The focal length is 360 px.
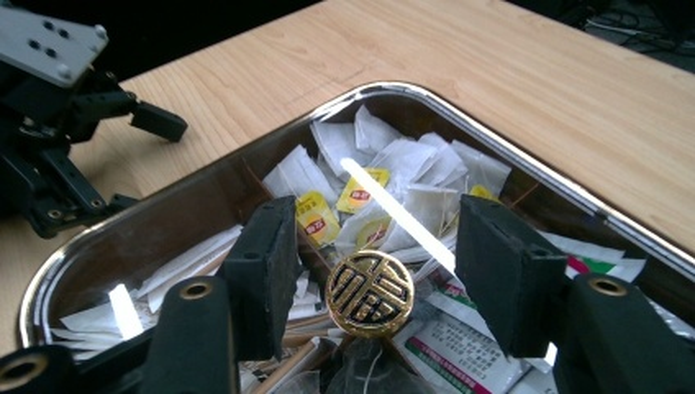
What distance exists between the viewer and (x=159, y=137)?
12.68 inches

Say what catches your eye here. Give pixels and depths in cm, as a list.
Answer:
- steel tray (504, 143): 20.6 cm
- gold medallion (369, 294): 13.3 cm

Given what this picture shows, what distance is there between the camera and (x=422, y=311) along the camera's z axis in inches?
7.55

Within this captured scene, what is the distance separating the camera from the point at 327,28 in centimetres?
42.3

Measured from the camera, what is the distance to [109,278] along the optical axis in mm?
198

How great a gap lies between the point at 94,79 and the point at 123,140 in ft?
0.22

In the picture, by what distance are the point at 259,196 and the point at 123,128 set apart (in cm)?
19.3

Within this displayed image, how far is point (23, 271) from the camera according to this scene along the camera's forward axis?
24.5 centimetres

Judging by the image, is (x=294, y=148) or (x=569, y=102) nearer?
(x=294, y=148)

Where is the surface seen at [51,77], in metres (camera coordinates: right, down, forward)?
(-0.168, -0.067, 0.201)

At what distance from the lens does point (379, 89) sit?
248mm

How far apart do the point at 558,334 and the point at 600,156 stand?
26.2 cm

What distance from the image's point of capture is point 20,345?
15.2cm

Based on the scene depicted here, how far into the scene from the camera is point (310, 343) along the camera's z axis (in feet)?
0.49

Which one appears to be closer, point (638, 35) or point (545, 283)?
point (545, 283)

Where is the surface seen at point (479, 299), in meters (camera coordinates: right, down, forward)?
(0.034, 0.026, 0.091)

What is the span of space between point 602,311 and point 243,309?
0.222 ft
